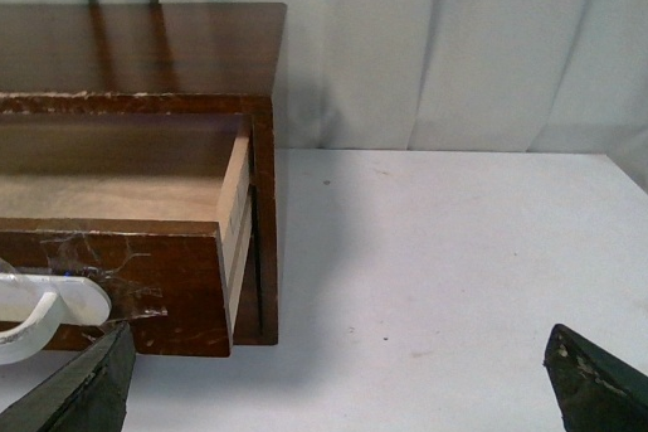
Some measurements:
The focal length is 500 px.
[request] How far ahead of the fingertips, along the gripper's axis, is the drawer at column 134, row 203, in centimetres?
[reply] Approximately 22.2 cm
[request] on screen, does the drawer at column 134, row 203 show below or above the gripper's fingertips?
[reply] Above
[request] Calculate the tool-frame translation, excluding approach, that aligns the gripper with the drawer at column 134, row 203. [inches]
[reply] Left by 4.5 in and down by 3.5 in
